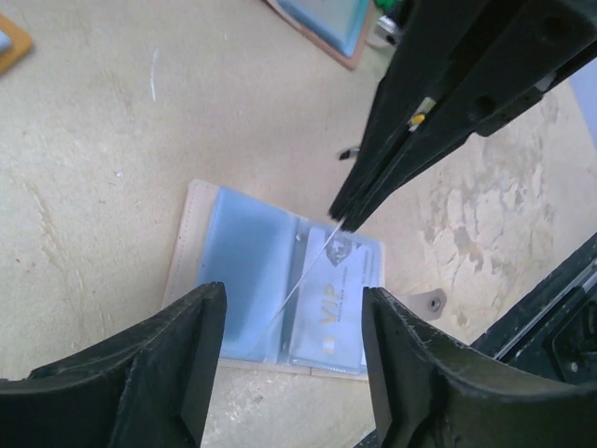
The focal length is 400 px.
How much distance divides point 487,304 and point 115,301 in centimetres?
32.3

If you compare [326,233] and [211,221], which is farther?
[326,233]

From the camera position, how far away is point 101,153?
0.225m

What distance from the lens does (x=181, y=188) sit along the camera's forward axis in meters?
0.245

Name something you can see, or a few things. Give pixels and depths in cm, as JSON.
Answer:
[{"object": "card holder", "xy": [239, 261], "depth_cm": 24.2}, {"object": "thin card", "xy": [331, 313], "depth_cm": 26.7}]

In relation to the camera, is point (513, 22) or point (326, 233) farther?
point (326, 233)

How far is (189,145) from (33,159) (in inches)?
3.26

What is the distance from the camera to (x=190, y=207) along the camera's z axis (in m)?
0.239

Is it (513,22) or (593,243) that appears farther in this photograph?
(593,243)

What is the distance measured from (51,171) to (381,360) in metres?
0.192

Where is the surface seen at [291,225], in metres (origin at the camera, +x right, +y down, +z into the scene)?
(-0.004, 0.001, 0.267)

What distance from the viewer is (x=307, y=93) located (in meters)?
0.314

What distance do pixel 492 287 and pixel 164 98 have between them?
33.5 centimetres

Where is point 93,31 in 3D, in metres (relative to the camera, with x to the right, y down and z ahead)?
(-0.120, -0.113, 0.238)

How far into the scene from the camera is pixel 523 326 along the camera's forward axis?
39.9cm

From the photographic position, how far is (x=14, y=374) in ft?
0.601

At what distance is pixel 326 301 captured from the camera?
267mm

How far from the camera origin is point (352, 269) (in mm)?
284
